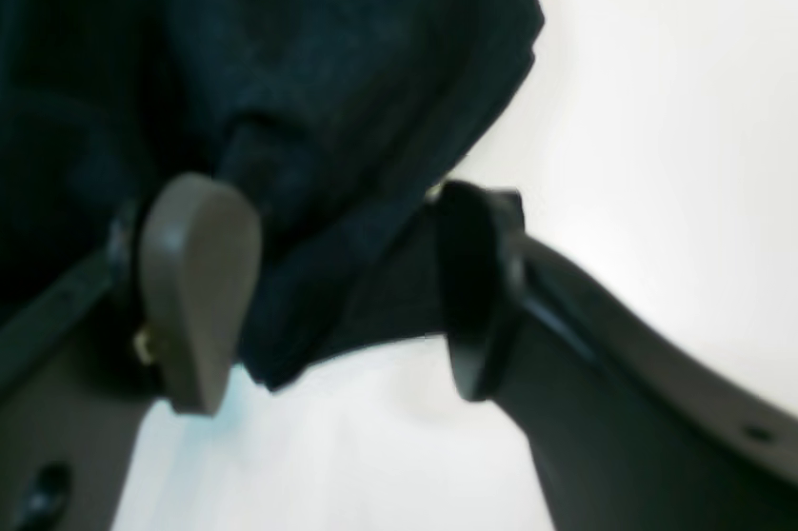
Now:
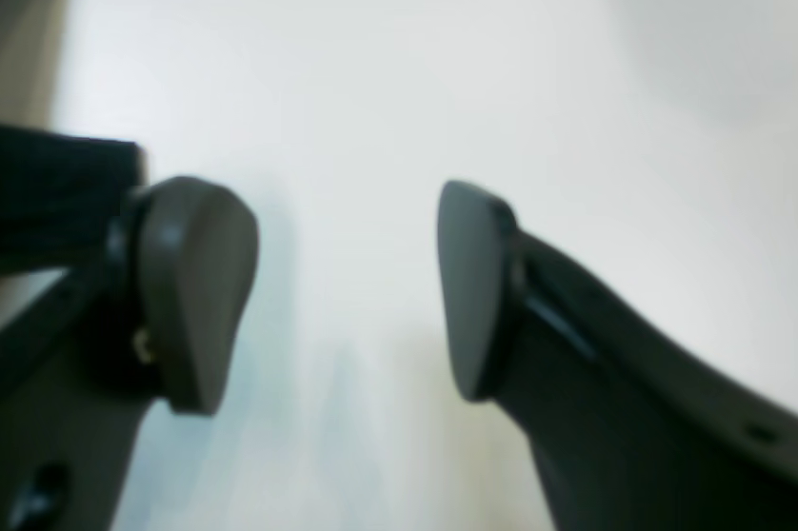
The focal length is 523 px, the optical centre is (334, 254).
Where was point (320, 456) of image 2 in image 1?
[128, 525]
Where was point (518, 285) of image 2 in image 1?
on the gripper
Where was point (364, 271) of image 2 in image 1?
hidden
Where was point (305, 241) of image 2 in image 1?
hidden
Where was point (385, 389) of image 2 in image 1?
[178, 455]
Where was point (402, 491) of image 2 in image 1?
out of view
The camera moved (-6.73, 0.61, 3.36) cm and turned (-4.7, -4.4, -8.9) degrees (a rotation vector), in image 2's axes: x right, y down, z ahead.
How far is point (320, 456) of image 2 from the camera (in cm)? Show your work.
In image 1: (128, 525)
Lens distortion: small
Without the rotation = (128, 525) rotated by (4.7, 4.4, 8.9) degrees = (146, 437)
Shift in x = 146 - 320 = -174 px
Pixels from centre = 146 - 334 = -188 px
Depth = (focal length * move right - pixels from centre * move ahead) / shift = (523 * (-6.73) - (-188) * 3.36) / (-174) = (-3519.79 - (-631.68)) / (-174) = -2888.11 / (-174) = 16.6 cm
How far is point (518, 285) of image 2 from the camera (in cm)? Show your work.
In image 1: it moves with the camera, so can't triangulate
Depth: about 8.0 cm
